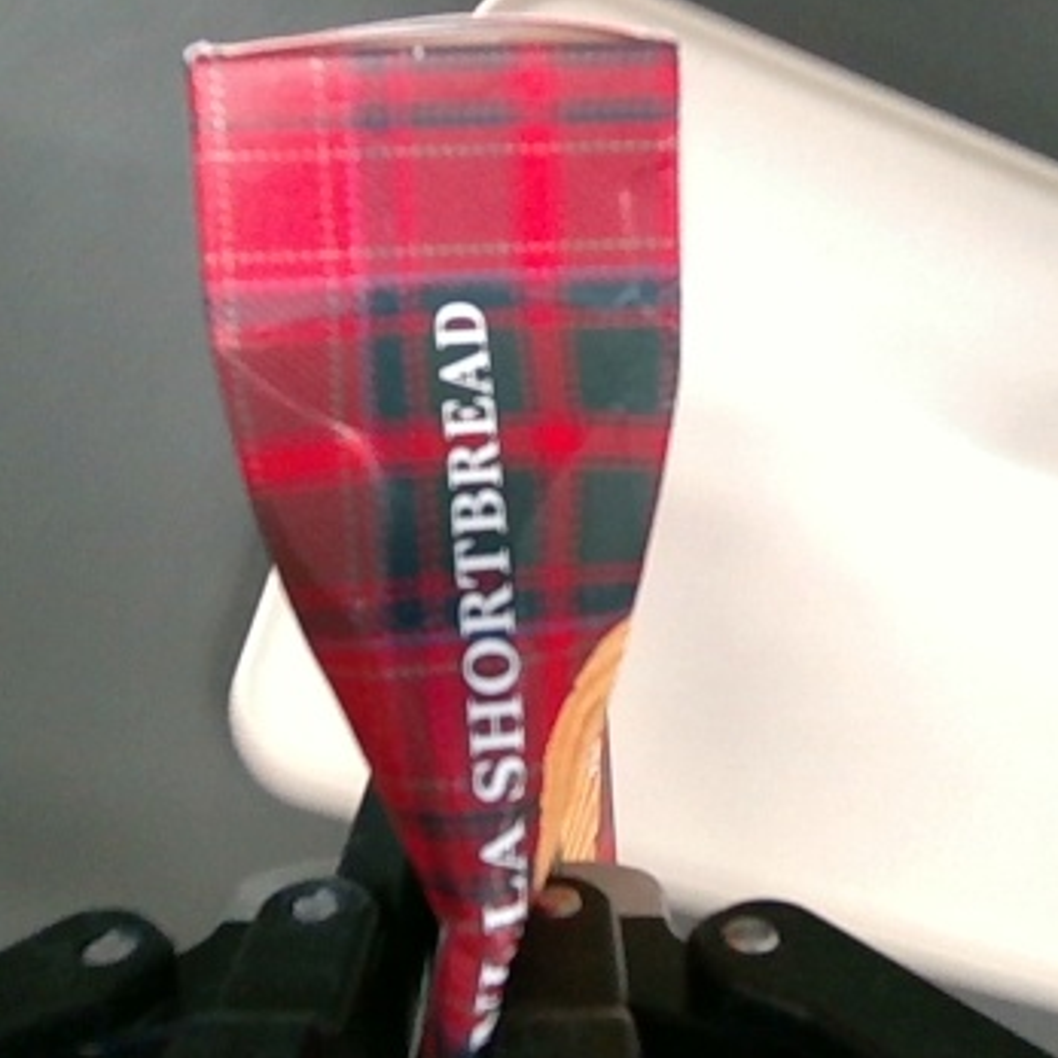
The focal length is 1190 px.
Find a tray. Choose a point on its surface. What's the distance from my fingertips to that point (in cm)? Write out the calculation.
Where the fingertips would meet: at (454, 797), depth ≈ 16.3 cm
Tray: at (977, 690), depth ≈ 40.2 cm
Forward = object depth − fingertip depth = 40.2 − 16.3 = 23.9 cm
Right of the fingertips ≈ 16.0 cm
Down from the fingertips ≈ 4.0 cm
Total distance = √(forward² + right² + down²) = √(23.9² + 16.0² + 4.0²) = 29.0 cm
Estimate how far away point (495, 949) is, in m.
0.110
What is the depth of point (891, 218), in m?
0.373
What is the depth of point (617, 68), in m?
0.098
